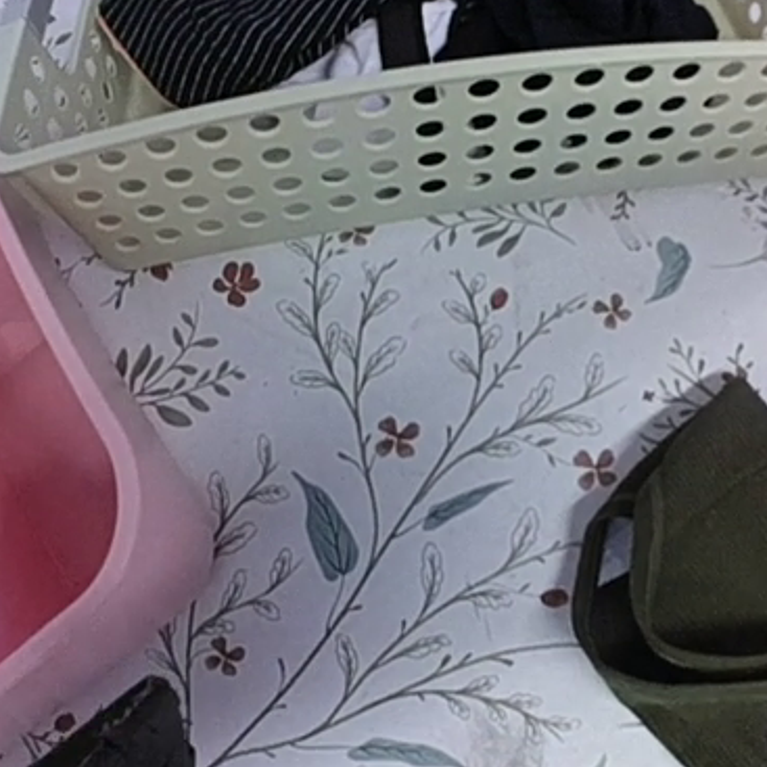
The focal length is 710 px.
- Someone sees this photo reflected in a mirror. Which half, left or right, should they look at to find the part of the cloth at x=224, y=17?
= right
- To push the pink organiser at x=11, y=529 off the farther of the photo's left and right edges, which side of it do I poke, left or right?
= left
